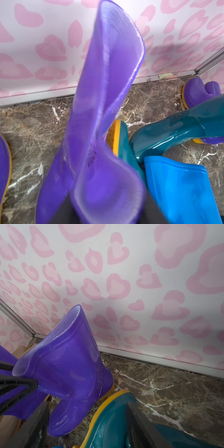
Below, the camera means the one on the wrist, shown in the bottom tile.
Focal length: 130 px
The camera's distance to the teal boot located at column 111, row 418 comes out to 28.5 centimetres.
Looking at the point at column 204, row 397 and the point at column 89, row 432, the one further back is the point at column 204, row 397.
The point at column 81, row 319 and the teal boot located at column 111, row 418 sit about 21.9 centimetres from each other.
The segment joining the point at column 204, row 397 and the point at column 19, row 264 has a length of 58.9 centimetres.
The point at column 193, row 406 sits 34.0 centimetres from the camera.
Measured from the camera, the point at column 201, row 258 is 21.6 centimetres away.
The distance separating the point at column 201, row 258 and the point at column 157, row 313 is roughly 11.9 centimetres.
